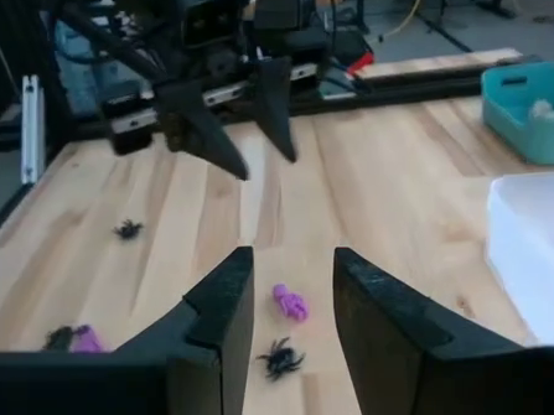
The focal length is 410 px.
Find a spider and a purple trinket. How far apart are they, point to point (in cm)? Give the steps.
Spider: at (280, 356), depth ≈ 28.0 cm
Purple trinket: at (290, 305), depth ≈ 30.4 cm
Offset across the image ≈ 3.0 cm
Depth offset = 30.4 − 28.0 = 2.4 cm
Distance = √(offset across the image² + depth offset²) = √(3.0² + 2.4²) = 3.8 cm
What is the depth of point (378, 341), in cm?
7.6
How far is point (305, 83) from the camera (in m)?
0.344
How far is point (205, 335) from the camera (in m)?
0.062
